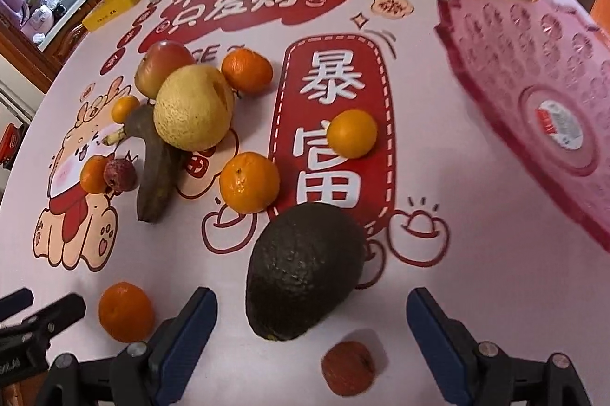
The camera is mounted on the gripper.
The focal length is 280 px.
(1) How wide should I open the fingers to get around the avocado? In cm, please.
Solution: 5.2 cm.
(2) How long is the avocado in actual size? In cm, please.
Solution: 7.7 cm.
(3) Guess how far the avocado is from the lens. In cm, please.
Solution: 12.9 cm.
